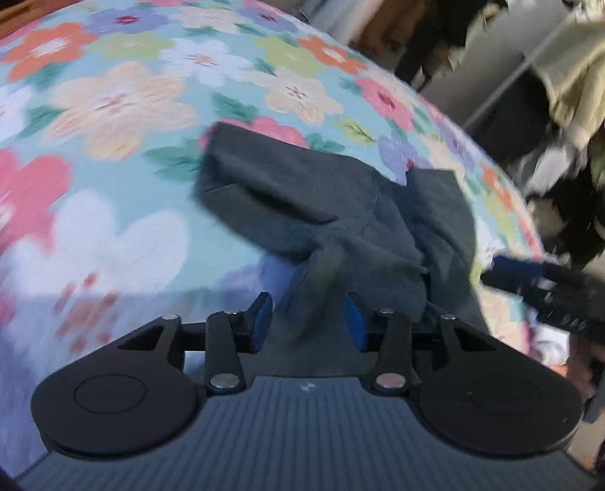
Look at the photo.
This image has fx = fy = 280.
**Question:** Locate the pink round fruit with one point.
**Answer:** I don't see any pink round fruit in this image.

**Question:** Where in the image can you see the floral bedspread?
**Answer:** column 113, row 113

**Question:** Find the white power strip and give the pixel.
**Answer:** There isn't a white power strip in this view.

